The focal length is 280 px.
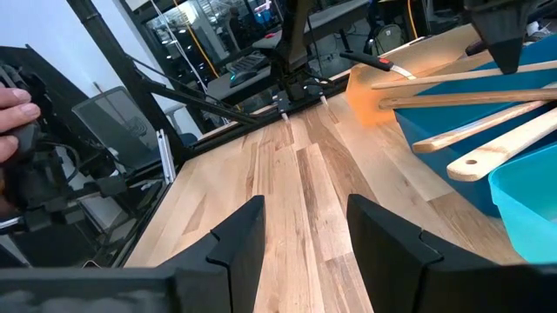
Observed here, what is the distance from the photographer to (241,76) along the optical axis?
116.2 cm

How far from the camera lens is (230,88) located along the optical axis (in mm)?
1183

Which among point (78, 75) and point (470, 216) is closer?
point (470, 216)

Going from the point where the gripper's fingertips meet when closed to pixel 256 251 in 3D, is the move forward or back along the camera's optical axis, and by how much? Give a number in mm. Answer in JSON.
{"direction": "back", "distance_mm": 24}

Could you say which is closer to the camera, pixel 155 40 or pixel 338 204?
pixel 338 204

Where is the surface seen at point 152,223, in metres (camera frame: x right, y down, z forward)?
(-0.261, 0.132, 0.549)

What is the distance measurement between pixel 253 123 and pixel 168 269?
0.754 metres

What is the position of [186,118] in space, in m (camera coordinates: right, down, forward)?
(-1.234, -0.467, 3.497)

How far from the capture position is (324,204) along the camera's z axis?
14.77 inches

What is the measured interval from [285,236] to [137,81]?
0.588 metres

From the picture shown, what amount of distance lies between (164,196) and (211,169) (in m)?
0.125

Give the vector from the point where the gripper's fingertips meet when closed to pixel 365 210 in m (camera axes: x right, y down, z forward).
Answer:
(0.014, -0.001, -0.021)

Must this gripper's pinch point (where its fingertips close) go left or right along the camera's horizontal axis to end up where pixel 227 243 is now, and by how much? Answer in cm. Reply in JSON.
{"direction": "left", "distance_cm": 2.4}

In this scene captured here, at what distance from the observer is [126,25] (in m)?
3.413

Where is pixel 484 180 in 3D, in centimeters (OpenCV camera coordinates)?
(16.7, 2.0, 23.5)

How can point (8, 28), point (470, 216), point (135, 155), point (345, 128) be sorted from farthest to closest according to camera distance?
1. point (8, 28)
2. point (135, 155)
3. point (345, 128)
4. point (470, 216)

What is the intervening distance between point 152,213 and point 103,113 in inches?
94.14

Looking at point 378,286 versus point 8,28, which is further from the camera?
point 8,28

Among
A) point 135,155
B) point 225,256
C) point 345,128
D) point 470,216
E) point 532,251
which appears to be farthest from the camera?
point 135,155

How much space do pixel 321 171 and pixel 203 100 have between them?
17.06 inches

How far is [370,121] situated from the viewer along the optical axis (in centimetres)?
50.4

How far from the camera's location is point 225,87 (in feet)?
4.132

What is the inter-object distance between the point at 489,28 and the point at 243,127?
1.975ft

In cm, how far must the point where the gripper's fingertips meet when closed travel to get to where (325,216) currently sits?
25.5

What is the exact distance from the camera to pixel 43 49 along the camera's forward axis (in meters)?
3.015

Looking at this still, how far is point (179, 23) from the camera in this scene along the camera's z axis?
3512 mm

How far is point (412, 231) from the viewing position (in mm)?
74
